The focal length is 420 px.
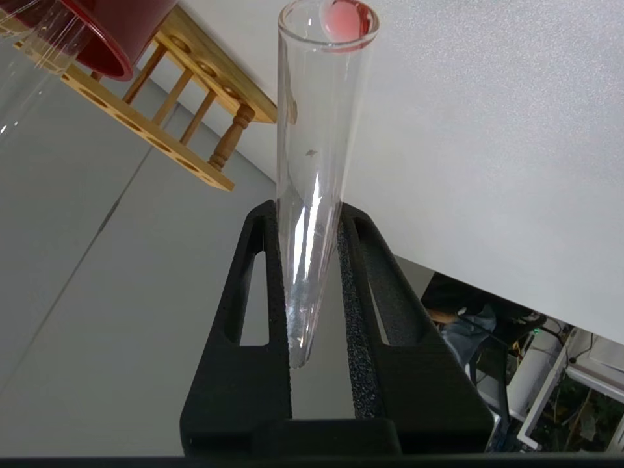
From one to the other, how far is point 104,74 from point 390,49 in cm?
14.1

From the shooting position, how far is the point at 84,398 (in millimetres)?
566

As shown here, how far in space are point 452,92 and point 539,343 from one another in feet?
9.692

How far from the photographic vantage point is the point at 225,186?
35.5 centimetres

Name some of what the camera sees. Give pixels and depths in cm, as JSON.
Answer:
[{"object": "white table", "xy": [511, 130], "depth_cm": 23.1}]

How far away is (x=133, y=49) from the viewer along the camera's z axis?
15.4 centimetres

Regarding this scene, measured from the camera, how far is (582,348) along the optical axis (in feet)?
8.764

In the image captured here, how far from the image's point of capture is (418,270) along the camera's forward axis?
110.9 cm

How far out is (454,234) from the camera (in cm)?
44.5

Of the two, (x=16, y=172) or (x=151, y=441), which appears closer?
(x=16, y=172)

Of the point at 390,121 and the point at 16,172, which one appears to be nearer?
the point at 390,121

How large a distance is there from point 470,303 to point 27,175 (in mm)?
2045

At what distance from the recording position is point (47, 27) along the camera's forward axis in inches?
6.77

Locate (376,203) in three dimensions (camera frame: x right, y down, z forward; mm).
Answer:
(72, -35, 487)

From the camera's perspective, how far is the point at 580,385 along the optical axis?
3144 mm

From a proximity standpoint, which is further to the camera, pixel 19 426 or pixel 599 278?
pixel 19 426

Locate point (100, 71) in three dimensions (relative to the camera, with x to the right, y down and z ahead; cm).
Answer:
(-9.8, -7.5, 18.4)

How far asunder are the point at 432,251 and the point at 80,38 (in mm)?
467
